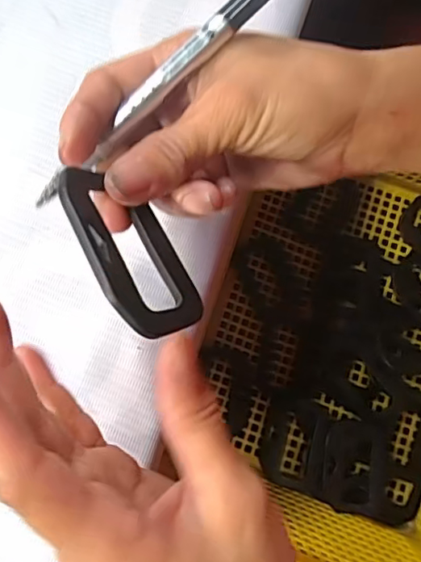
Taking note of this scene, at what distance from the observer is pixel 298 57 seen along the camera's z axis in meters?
0.19

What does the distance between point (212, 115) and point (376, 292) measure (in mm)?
301

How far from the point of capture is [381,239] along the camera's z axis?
453mm

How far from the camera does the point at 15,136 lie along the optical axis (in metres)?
0.27

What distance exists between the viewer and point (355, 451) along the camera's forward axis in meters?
0.43

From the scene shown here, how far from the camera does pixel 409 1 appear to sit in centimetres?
54.8

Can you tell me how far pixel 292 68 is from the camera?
0.617 ft

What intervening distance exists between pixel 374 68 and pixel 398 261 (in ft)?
0.90

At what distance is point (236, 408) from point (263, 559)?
240 mm

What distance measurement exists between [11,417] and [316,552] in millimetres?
255

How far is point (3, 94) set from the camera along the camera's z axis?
26.9 cm

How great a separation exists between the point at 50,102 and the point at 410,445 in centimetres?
35.7

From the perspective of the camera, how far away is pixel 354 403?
44.0 cm

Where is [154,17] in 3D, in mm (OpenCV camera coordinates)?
(-32, -148, 279)

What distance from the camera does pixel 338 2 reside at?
21.49 inches

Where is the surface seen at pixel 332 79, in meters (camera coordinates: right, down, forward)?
(0.043, -0.073, 0.189)

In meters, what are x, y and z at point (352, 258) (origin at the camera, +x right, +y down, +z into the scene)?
(0.110, -0.023, 0.448)
